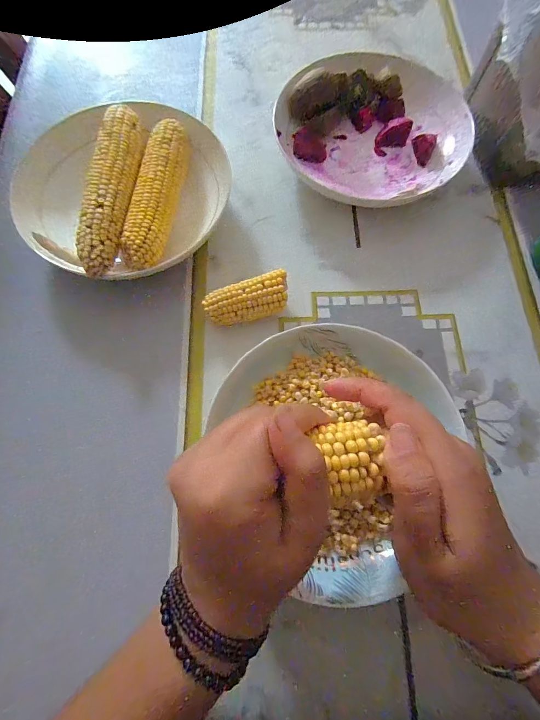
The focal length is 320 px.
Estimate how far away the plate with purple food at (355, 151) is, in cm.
35.8
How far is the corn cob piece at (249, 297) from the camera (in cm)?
30.3
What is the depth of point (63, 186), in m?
0.294
